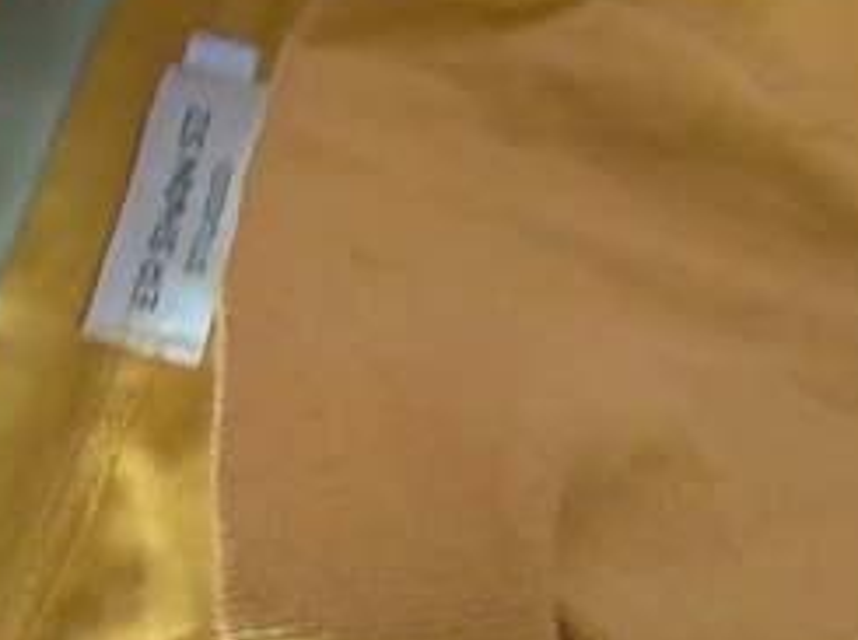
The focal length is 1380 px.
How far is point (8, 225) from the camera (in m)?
0.193
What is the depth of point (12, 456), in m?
0.190
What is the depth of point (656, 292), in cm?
17.9
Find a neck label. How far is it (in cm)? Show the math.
Location: (173, 201)
Edge pixels: (141, 351), (233, 39)
Span in the image = sqrt((233 - 141)^2 + (351 - 39)^2) = 325 px
Real span ≈ 4.7 cm
Distance from the camera = focal length * real span / span in the image = 1380 * 4.7 / 325 = 20.0 cm
